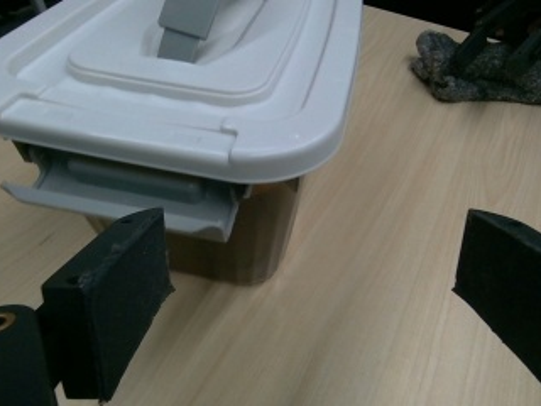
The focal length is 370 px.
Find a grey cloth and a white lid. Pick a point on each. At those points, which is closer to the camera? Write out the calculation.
Grey cloth: pixel (540, 87), depth ≈ 40.5 cm
White lid: pixel (232, 117), depth ≈ 14.6 cm
Compare the depths: 14.6 < 40.5
Answer: white lid
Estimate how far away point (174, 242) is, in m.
0.21
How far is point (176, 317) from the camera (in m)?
0.23
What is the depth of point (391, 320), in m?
0.23
